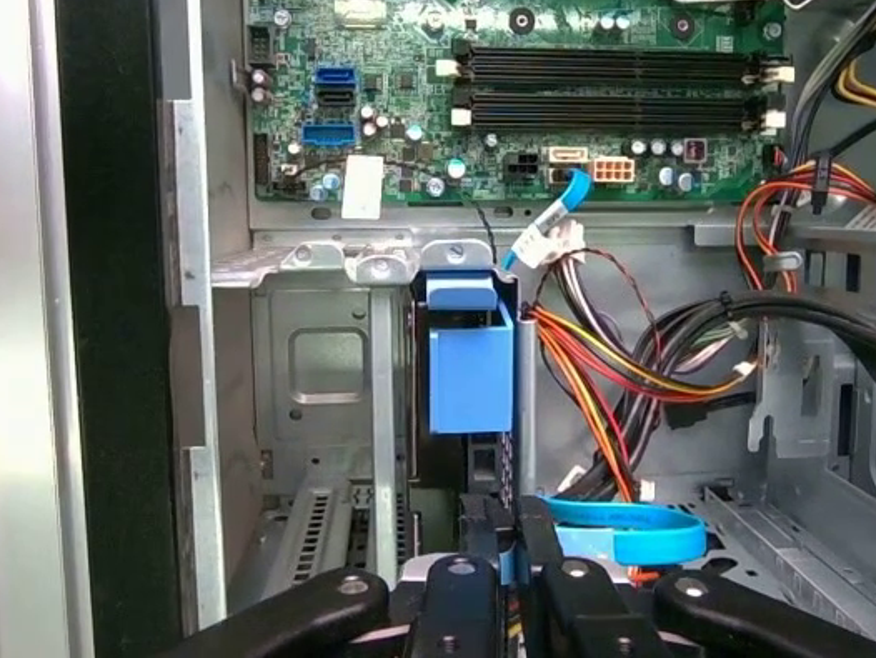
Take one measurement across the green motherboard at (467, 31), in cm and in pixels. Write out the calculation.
Actual size ≈ 24.2 cm
Endpoints: (248, 31), (781, 31)
Size in pixels = 781 − 248 = 533 px
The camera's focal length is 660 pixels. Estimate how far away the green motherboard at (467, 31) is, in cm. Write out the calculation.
Depth = focal length × actual size ÷ size in pixels = 660 × 24.2 ÷ 533 = 30.0 cm
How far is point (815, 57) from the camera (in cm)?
32.0
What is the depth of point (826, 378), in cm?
27.9
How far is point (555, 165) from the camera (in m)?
0.300
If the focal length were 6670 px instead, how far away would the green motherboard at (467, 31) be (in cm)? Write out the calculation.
Depth = focal length × actual size ÷ size in pixels = 6670 × 24.2 ÷ 533 = 302.8 cm
